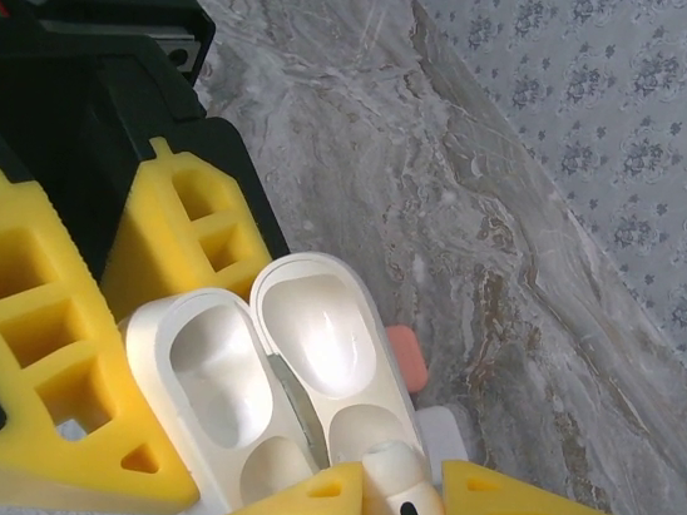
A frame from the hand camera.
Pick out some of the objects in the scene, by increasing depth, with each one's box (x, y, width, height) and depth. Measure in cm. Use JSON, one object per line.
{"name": "white plastic object", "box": [251, 253, 179, 226], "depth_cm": 9.1}
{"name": "white plastic object", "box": [415, 406, 54, 80], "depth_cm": 39.0}
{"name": "pink eraser", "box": [386, 325, 43, 68], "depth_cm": 41.4}

